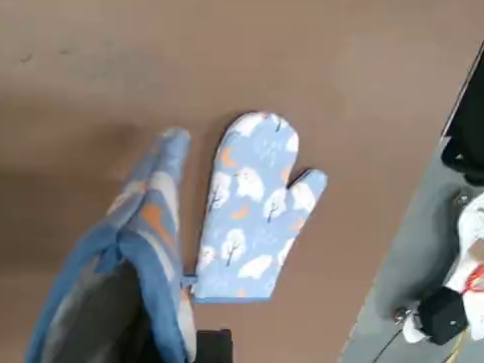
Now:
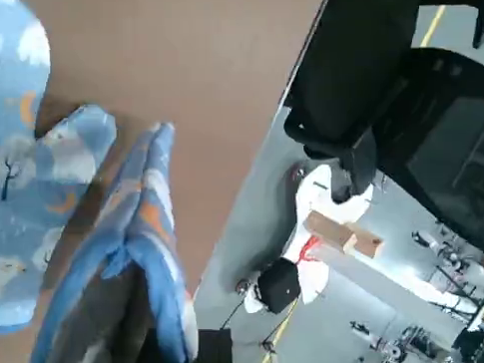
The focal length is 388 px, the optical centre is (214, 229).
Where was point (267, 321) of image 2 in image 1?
[430, 354]
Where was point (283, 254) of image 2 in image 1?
[446, 283]
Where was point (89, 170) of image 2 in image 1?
[310, 206]
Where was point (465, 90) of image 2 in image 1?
out of view
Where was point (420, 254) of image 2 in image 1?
out of view
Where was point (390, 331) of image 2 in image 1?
out of view
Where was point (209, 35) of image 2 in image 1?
[382, 117]
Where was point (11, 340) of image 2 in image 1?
[256, 309]
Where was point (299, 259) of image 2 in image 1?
[465, 290]
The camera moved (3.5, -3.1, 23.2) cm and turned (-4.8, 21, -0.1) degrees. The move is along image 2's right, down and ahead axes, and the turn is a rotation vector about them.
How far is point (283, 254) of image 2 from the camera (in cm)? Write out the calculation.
Same point in image 1: (446, 283)
Lens distortion: small
Without the rotation = (446, 283) rotated by (4.8, -21, 0.1) degrees = (280, 245)
Disparity in y = 245 − 254 = -9 px, too small to triangulate
Depth ≈ 197.9 cm
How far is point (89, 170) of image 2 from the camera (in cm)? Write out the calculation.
Same point in image 1: (310, 206)
Lens distortion: small
Without the rotation = (310, 206) rotated by (4.8, -21, 0.1) degrees = (166, 174)
Disparity in x = 166 − 89 = 77 px
Pixels from centre = 166 − 214 = -48 px
Depth = (focal length × move right − pixels from centre × move ahead) / disparity = (388 × 3.5 − (-48) × 23.2) / 77 = (1358 − (-1113.6)) / 77 = 2471.6 / 77 = 32.1 cm
